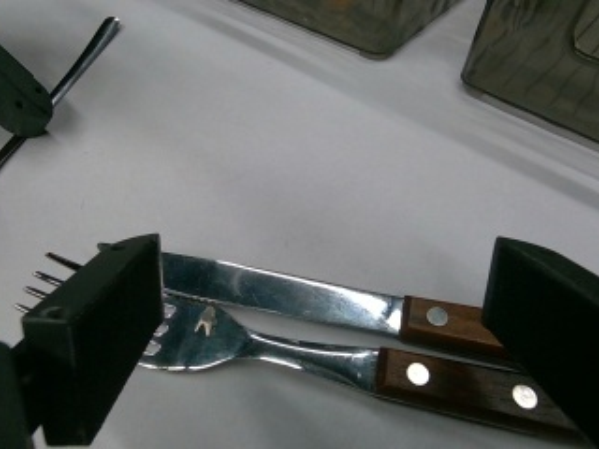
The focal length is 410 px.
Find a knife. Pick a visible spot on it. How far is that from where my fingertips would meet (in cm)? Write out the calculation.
Where the fingertips would meet: pixel (314, 248), depth ≈ 11.2 cm
Knife: pixel (433, 322), depth ≈ 11.7 cm
Forward = object depth - fingertip depth = 11.7 - 11.2 = 0.5 cm
Right of the fingertips ≈ 3.5 cm
Down from the fingertips ≈ 2.2 cm
Distance = √(forward² + right² + down²) = √(0.5² + 3.5² + 2.2²) = 4.2 cm
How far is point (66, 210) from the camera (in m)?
0.162
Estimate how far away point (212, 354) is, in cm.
12.2
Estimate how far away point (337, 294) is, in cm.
13.1
